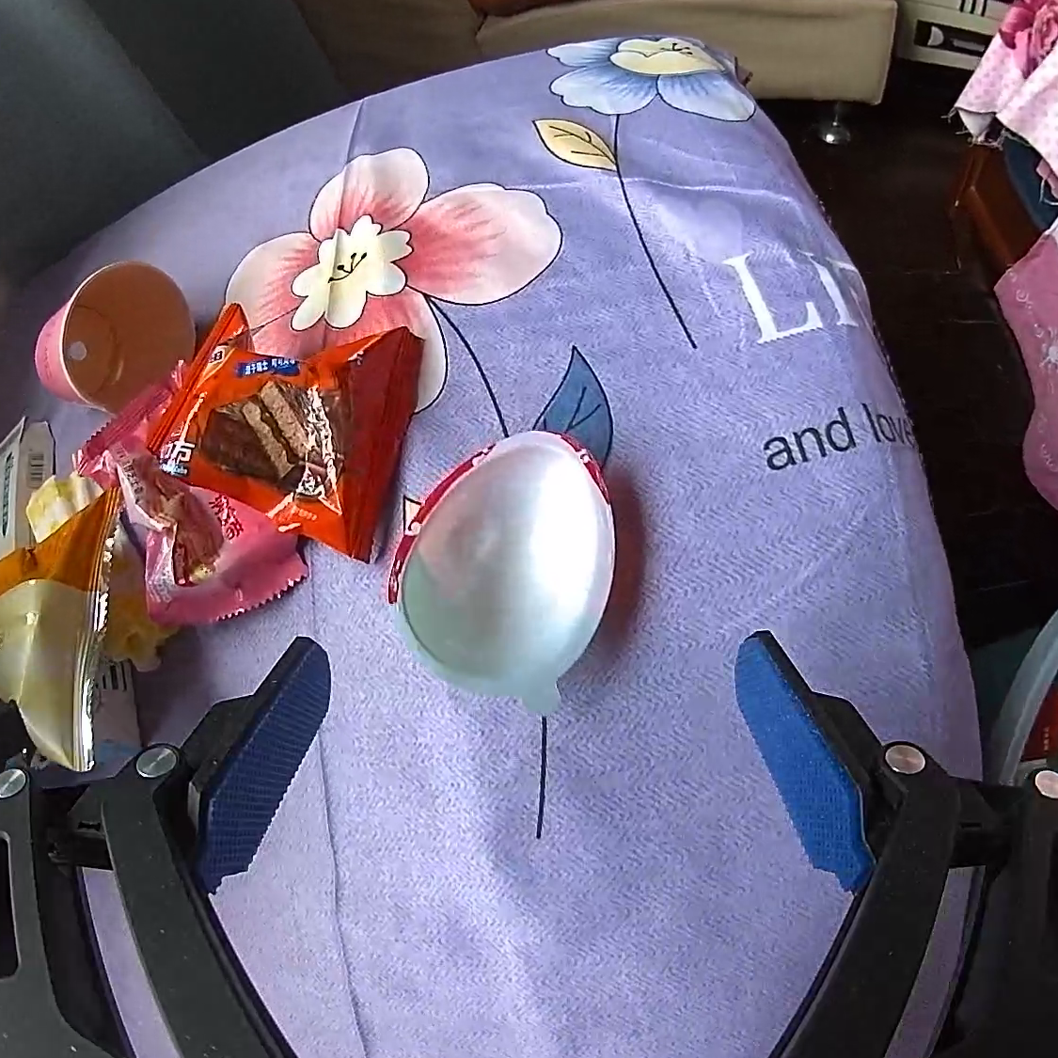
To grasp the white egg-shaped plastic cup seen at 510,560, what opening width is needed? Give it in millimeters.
~54 mm.

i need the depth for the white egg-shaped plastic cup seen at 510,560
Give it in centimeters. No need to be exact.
~17 cm.

